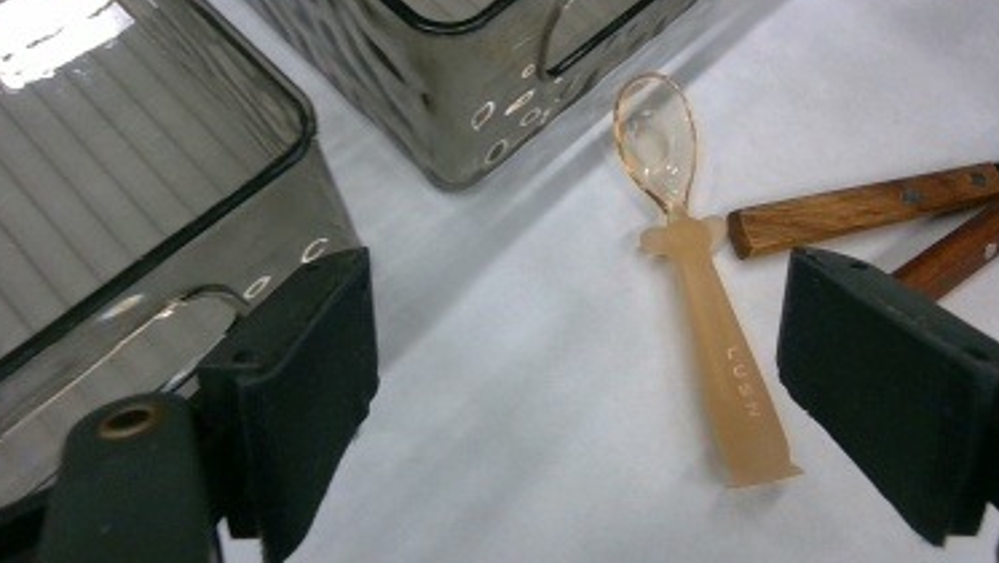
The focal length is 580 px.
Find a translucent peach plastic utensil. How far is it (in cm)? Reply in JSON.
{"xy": [652, 124], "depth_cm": 20.8}
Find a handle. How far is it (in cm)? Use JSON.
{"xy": [775, 226], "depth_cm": 18.5}
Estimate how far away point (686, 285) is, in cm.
17.7
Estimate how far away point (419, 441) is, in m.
0.162
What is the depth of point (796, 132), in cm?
21.3
